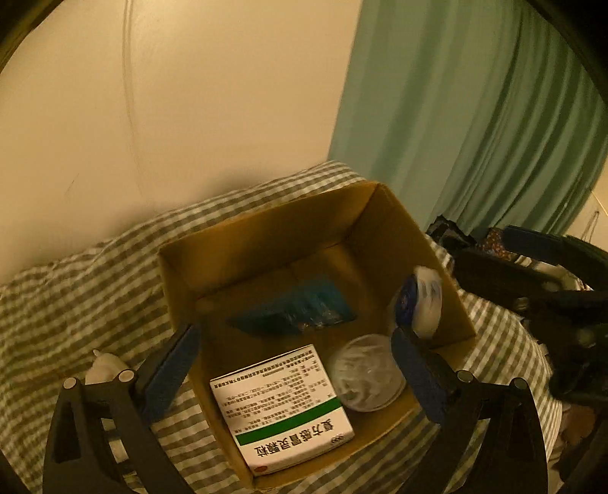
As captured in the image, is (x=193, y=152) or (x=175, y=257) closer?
(x=175, y=257)

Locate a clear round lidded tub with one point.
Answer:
(366, 372)

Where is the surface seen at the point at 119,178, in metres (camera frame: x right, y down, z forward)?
(-0.237, -0.107, 0.229)

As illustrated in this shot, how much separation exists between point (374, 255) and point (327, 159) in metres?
0.273

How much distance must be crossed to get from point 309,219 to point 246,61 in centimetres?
23.4

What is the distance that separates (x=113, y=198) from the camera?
0.785 ft

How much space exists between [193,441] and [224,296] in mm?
176

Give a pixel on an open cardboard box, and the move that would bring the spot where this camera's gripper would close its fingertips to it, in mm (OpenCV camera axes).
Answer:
(265,243), offset (-33, -50, 101)

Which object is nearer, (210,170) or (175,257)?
(175,257)

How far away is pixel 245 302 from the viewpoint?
0.851ft

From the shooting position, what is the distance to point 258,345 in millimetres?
238

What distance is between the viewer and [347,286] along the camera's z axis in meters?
0.288

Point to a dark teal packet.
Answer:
(296, 310)

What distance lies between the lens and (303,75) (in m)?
0.277

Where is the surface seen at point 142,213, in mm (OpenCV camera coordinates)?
(-234, -67, 288)

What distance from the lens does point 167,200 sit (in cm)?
30.5

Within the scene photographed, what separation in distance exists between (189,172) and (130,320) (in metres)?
0.218

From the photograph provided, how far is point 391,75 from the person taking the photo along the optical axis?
424mm

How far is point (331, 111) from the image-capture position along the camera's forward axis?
0.362 m

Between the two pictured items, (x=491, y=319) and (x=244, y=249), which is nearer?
(x=244, y=249)
